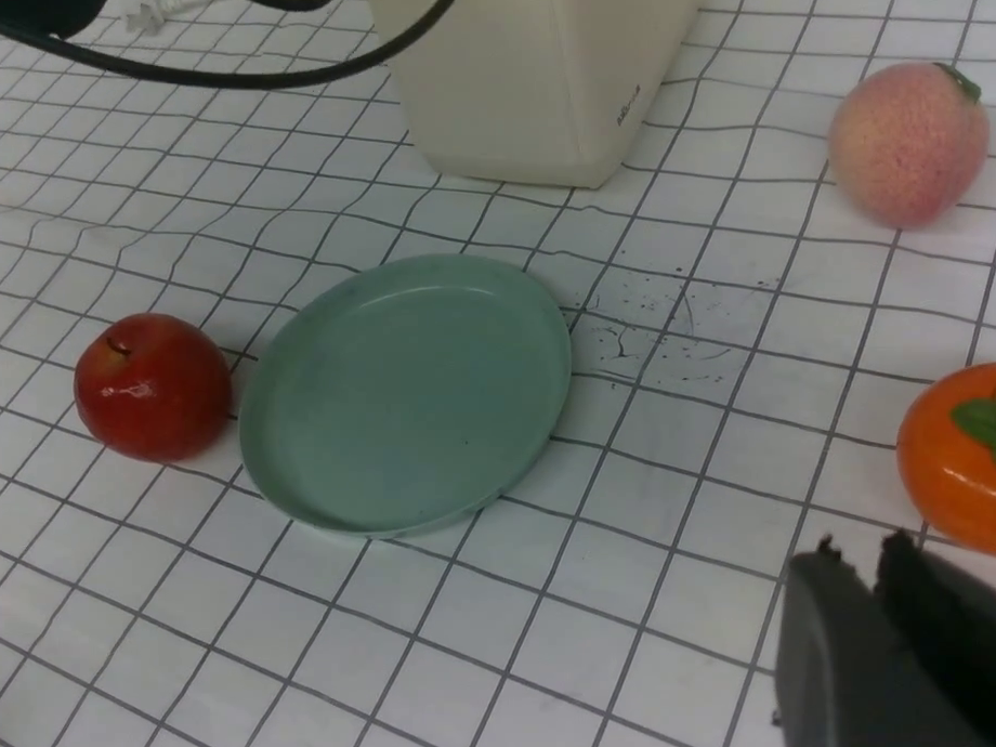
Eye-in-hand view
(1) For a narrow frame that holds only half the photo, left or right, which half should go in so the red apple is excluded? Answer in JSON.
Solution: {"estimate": "right"}
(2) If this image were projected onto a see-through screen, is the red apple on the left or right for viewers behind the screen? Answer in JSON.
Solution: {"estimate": "right"}
